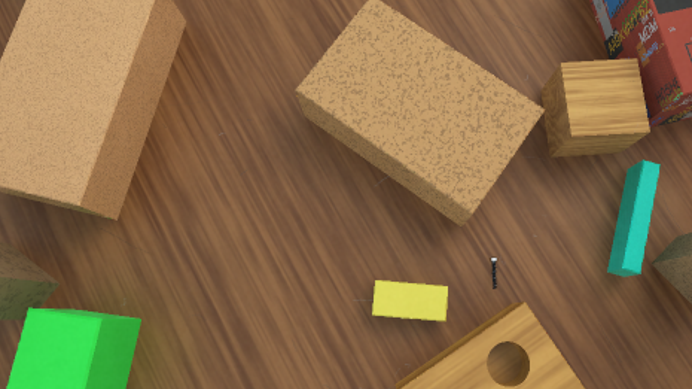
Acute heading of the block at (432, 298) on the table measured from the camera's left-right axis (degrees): 6
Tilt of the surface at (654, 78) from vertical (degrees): 0
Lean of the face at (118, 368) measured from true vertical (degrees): 0
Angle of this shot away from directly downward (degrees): 12
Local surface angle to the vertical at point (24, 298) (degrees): 0
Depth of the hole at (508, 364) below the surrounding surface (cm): 2
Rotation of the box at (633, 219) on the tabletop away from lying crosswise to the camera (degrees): 73
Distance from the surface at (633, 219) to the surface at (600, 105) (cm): 7
